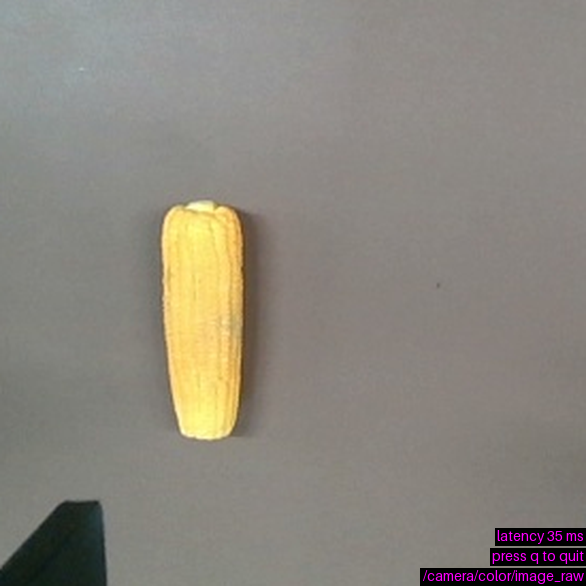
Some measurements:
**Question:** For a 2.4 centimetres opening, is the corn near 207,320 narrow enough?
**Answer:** Nope.

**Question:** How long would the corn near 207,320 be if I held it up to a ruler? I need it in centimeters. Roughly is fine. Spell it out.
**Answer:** Sixteen centimetres.

